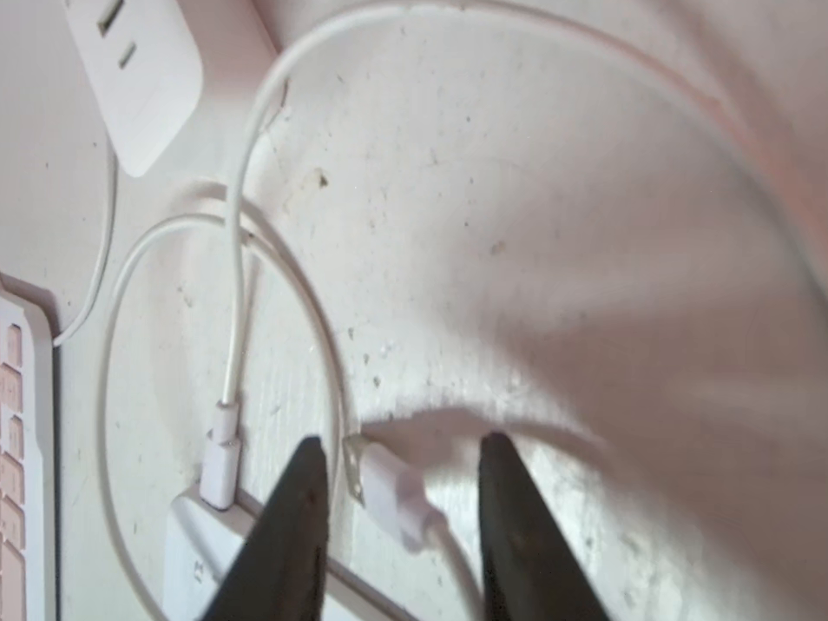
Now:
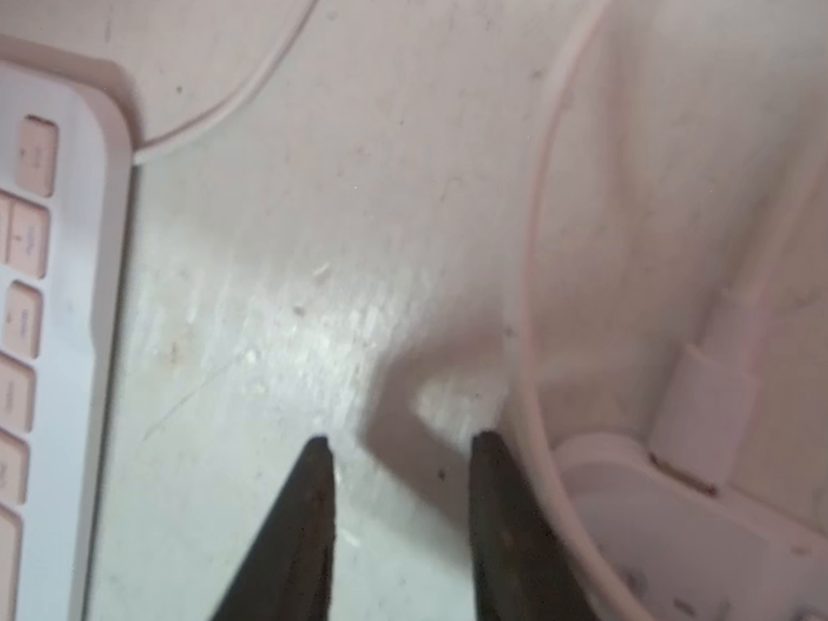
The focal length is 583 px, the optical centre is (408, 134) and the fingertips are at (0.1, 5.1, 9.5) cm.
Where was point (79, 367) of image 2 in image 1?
[36, 463]
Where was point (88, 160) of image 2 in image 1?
[28, 346]
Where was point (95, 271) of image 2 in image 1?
[35, 407]
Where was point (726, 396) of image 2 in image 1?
[220, 462]
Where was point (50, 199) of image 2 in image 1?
[21, 368]
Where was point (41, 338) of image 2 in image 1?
[23, 447]
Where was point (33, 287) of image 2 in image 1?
[19, 418]
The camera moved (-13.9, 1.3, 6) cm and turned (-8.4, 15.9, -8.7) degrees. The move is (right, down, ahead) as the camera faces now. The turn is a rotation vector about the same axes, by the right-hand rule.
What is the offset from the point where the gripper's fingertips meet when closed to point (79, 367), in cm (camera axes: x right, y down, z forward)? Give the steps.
In image 1: (36, 463)
Lens distortion: small
With the camera's turn undone = (36, 463) rotated by (8.4, -15.9, 8.7) degrees = (-260, 346)
Parallax in x = -260 - 79 = -339 px
Pixels from centre = -260 - 408 = -668 px
Depth = (focal length * move right - pixels from centre * move ahead) / parallax = (583 * (-13.9) - (-668) * 6) / (-339) = (-8103.7 - (-4008)) / (-339) = -4095.7 / (-339) = 12.1 cm
Right of the camera ≈ -6.8 cm
Down from the camera ≈ 4.5 cm
Offset = (right, down, depth) - fingertips = (-6.8, 4.5, 12.1) - (0.1, 5.1, 9.5) = (-6.9, -0.6, 2.6) cm
Would closing now pinch that exact spot? no
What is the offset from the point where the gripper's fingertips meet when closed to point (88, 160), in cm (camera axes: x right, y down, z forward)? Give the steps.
In image 1: (28, 346)
Lens distortion: small
With the camera's turn undone = (28, 346) rotated by (8.4, -15.9, 8.7) degrees = (-269, 211)
Parallax in x = -269 - 88 = -357 px
Pixels from centre = -269 - 408 = -677 px
Depth = (focal length * move right - pixels from centre * move ahead) / parallax = (583 * (-13.9) - (-677) * 6) / (-357) = (-8103.7 - (-4062)) / (-357) = -4041.7 / (-357) = 11.3 cm
Right of the camera = (x - centre x) * depth / focal length = (88 - 408) * 11.3 / 583 = -6.2 cm
Down from the camera = (y - centre y) * depth / focal length = (160 - 134) * 11.3 / 583 = 0.5 cm
Offset = (right, down, depth) - fingertips = (-6.2, 0.5, 11.3) - (0.1, 5.1, 9.5) = (-6.3, -4.6, 1.8) cm
Would closing now pinch that exact spot? no
